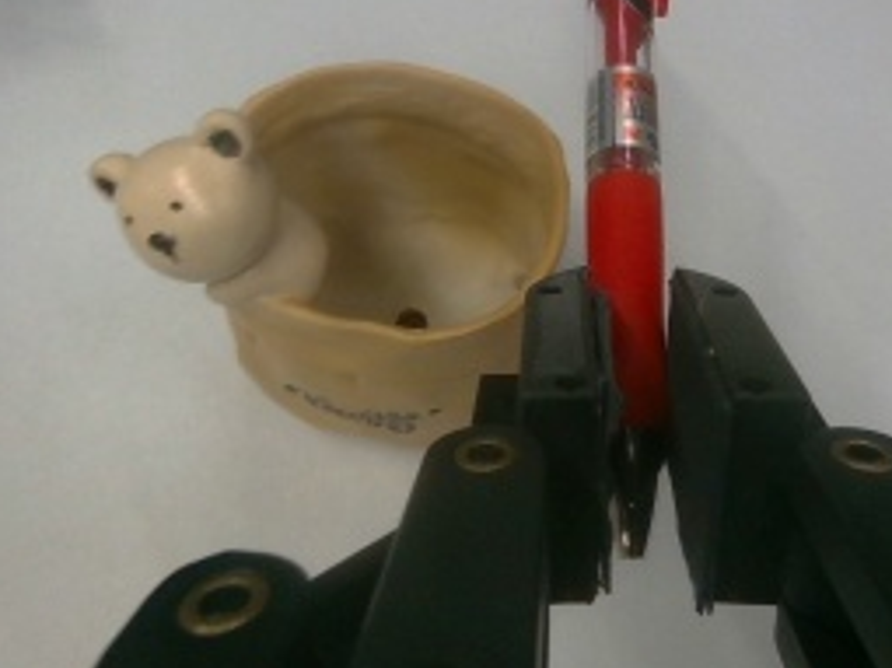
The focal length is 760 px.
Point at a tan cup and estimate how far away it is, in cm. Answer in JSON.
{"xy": [418, 166], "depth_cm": 20.1}
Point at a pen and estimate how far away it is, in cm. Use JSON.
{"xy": [631, 131], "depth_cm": 9.5}
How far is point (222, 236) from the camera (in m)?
0.130
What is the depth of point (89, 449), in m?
0.207
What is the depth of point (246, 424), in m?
0.212
